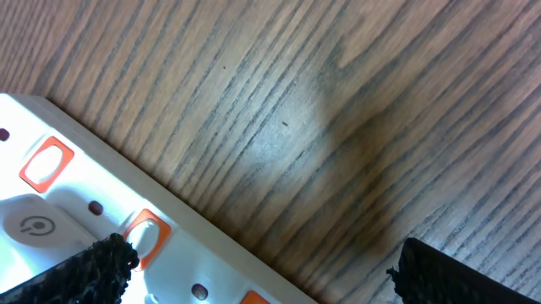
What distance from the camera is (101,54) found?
132mm

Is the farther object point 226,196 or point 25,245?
point 226,196

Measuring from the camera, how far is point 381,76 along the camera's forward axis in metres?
0.11

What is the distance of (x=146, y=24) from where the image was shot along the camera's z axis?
0.13 m

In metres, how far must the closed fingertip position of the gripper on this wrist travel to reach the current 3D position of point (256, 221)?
0.03

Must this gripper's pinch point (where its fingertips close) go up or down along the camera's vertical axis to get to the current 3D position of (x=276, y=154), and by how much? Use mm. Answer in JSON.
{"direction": "up", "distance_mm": 33}

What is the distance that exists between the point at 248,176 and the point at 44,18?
13.2 cm

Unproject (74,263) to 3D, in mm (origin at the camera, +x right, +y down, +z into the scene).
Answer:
(-49, 29, 69)

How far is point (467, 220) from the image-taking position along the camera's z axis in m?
0.10

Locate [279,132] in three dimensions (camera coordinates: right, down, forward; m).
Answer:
(0.005, -0.008, 0.117)

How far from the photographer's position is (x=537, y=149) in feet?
0.32

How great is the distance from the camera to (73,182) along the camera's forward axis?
114 mm

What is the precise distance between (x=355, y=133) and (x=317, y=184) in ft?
0.09

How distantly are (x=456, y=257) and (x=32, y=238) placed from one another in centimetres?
15.0

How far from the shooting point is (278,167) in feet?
0.39

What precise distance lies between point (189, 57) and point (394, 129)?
93mm

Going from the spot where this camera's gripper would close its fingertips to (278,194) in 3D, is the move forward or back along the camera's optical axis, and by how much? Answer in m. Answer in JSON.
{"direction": "forward", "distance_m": 0.025}

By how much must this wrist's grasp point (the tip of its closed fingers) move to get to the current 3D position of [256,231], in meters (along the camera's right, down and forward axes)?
(-0.005, 0.001, 0.028)

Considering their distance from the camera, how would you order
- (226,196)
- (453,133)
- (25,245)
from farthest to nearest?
(226,196), (453,133), (25,245)

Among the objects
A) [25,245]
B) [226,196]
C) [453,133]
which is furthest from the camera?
[226,196]

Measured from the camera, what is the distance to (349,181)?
4.44 inches

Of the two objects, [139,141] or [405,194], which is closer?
[405,194]

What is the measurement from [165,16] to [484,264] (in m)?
0.17

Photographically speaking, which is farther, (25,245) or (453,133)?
(453,133)

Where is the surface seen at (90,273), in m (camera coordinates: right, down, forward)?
(-0.048, 0.033, 0.073)

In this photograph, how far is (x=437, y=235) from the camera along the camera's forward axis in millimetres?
108

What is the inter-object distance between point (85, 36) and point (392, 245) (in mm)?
171
